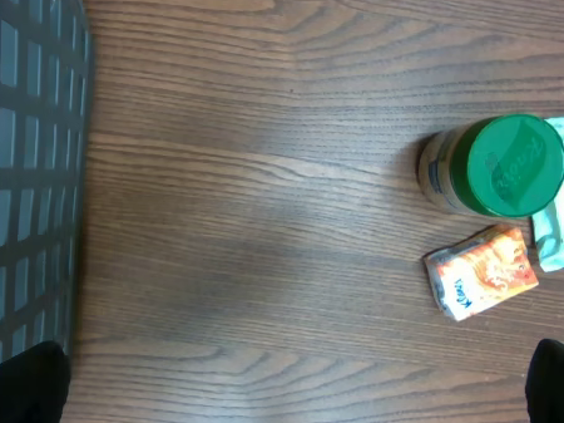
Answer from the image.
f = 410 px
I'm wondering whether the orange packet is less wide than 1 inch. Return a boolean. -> false
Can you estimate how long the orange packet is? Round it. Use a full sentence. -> At full length, the orange packet measures close to 3 inches.
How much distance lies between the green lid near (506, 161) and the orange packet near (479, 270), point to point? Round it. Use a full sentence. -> The actual distance between the green lid near (506, 161) and the orange packet near (479, 270) is close to 4 inches.
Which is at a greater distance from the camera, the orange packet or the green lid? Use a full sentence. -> In this photo, of the orange packet and the green lid, the more distant one is the orange packet.
